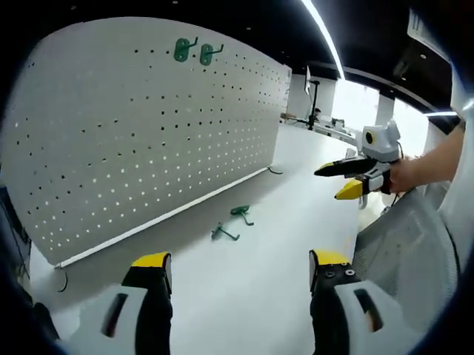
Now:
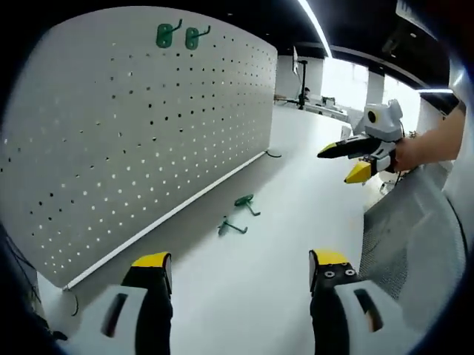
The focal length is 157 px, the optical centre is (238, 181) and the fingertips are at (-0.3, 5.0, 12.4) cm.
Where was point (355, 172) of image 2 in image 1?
[345, 189]
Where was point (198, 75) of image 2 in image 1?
[209, 89]
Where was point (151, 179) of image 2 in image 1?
[156, 179]
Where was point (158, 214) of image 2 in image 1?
[158, 212]
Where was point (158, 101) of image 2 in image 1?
[170, 110]
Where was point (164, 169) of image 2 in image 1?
[169, 172]
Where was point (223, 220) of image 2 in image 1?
[218, 226]
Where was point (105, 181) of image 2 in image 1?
[114, 174]
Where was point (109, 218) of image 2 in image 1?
[113, 208]
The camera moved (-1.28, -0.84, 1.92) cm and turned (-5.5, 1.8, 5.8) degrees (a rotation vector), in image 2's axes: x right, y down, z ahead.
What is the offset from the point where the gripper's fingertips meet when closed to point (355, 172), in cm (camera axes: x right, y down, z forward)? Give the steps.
In image 1: (345, 189)
Lens distortion: too large to triangulate
Estimated depth ≈ 18.0 cm
Right of the camera ≈ 16.7 cm
Down from the camera ≈ -1.2 cm
From the fingertips = (right, down, depth) − fingertips = (16.7, -1.2, 18.0) − (-0.3, 5.0, 12.4) = (17.0, -6.2, 5.6) cm
Would the fingertips close on that exact spot? no
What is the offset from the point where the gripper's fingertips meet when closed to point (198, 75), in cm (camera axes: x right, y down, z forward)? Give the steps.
In image 1: (209, 89)
Lens distortion: too large to triangulate
Estimated depth ≈ 21.3 cm
Right of the camera ≈ -6.8 cm
Down from the camera ≈ -17.8 cm
From the fingertips = (right, down, depth) − fingertips = (-6.8, -17.8, 21.3) − (-0.3, 5.0, 12.4) = (-6.5, -22.8, 8.9) cm
Would the fingertips close on that exact spot? no
